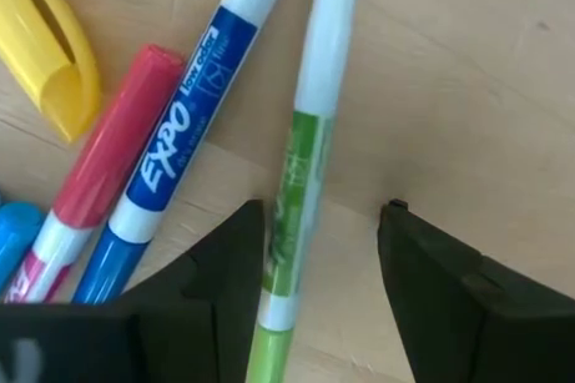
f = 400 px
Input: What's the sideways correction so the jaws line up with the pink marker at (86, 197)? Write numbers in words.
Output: left by six centimetres
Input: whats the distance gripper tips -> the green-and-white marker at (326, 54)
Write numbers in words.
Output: five centimetres
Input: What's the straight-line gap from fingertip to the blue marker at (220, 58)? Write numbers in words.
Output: five centimetres
